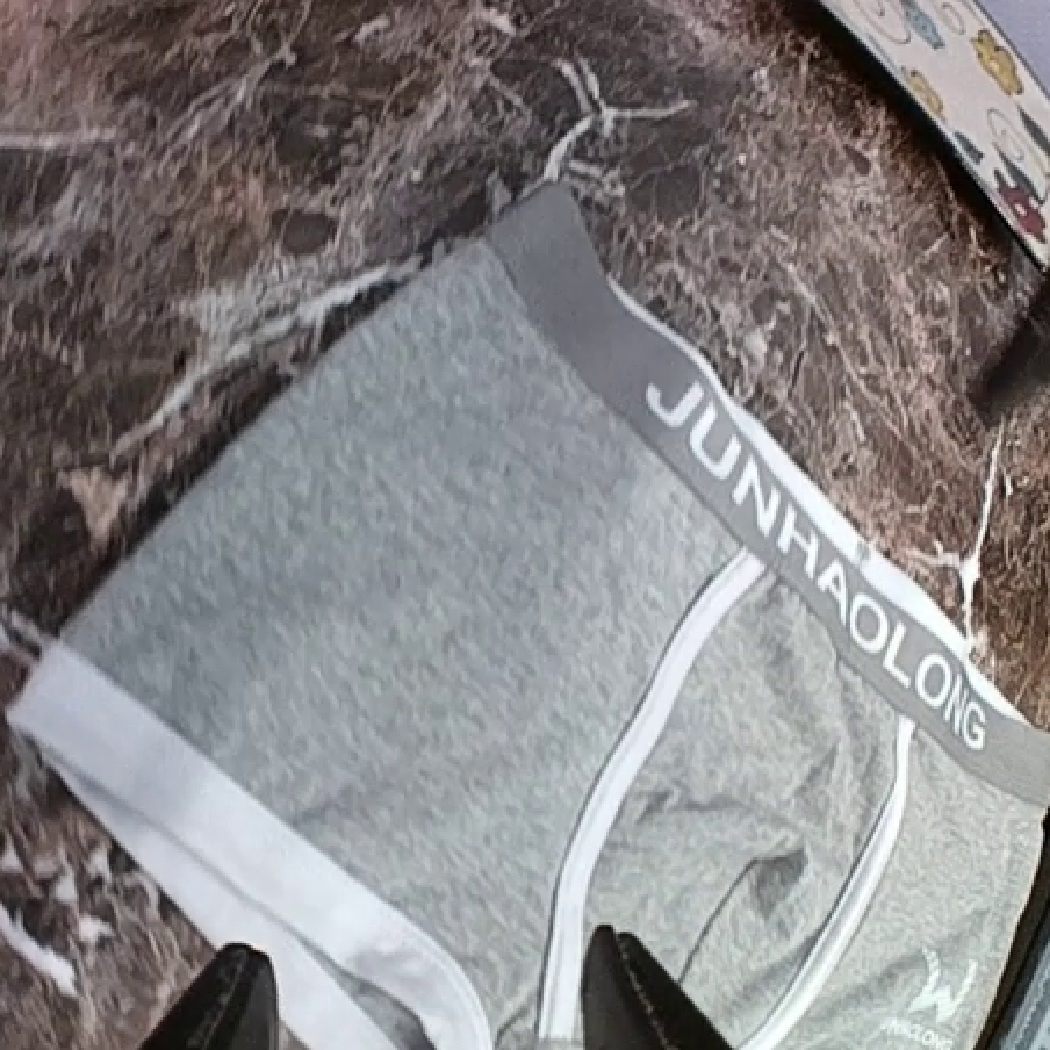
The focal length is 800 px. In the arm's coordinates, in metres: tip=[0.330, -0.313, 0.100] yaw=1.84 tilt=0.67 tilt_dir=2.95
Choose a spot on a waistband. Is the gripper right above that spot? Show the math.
Waistband: at (888, 630)
Going straight down, the gripper lands at: (306, 857)
Error right in the picture ~ 0.190 m
Error up in the picture ~ 0.049 m
Picture right, in the arm's axes = (cos(yaw), sin(yaw)) = (cos(1.84), sin(1.84)) = (-0.266, 0.964)
Picture up, in the arm's axes = (-sin(yaw), cos(yaw)) = (-0.964, -0.266)
Move = error right * picture right + error up * picture up = 0.190 * (-0.266, 0.964) + 0.049 * (-0.964, -0.266) = (-0.098, 0.170) m
Goal = tip + move = (0.330, -0.313) + (-0.098, 0.170) = (0.232, -0.143) m
Distance to move = sqrt((-0.098)**2 + 0.170**2) = 0.196 m
Lined up (within 0.02 m)? 0.196 >= 0.02, so no
